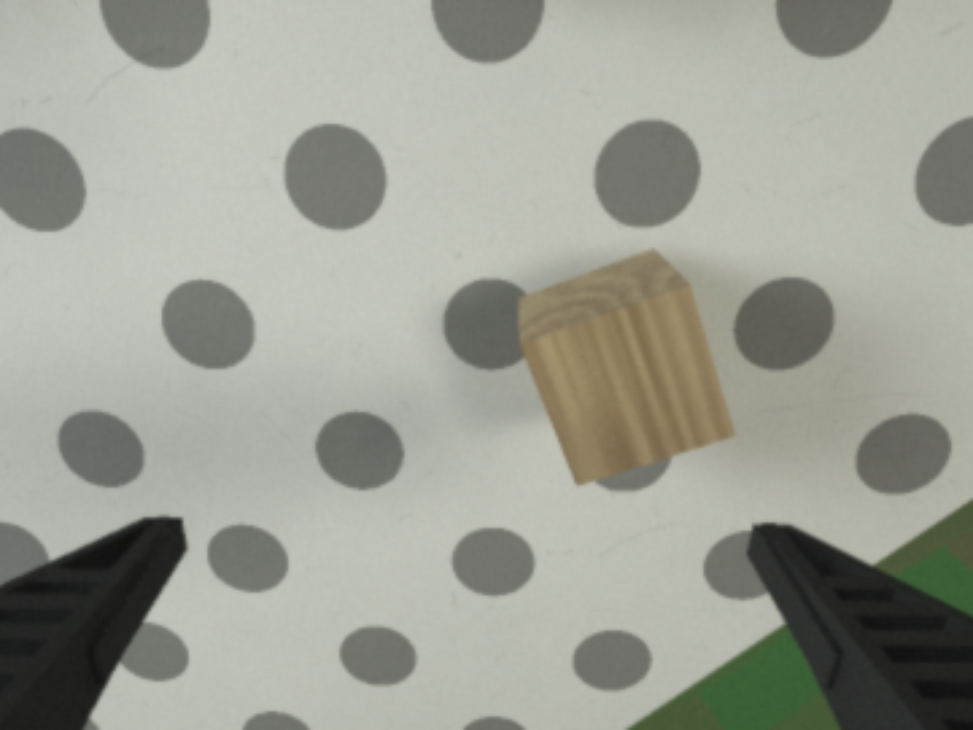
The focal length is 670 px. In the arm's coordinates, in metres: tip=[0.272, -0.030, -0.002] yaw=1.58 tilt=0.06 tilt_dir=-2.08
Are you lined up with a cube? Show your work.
Cube: pixel (623, 367)
Where the gripper would land: (487, 348)
Offset right in the picture ~ 0.026 m
Offset up in the picture ~ 0.009 m (as if seen from straight overhead; perspective puts the point's pixel below the landing spot)
Picture right, in the arm's axes = (cos(yaw), sin(yaw)) = (cos(1.58), sin(1.58)) = (-0.009, 1.000)
Picture up, in the arm's axes = (-sin(yaw), cos(yaw)) = (-1.000, -0.009)
Move = offset right * picture right + offset up * picture up = 0.026 * (-0.009, 1.000) + 0.009 * (-1.000, -0.009) = (-0.009, 0.026) m
Target = tip + move = (0.272, -0.030) + (-0.009, 0.026) = (0.263, -0.004) m
Length of the move = sqrt((-0.009)**2 + 0.026**2) = 0.028 m
Lined up (within 0.02 m)? 0.028 >= 0.02, so no
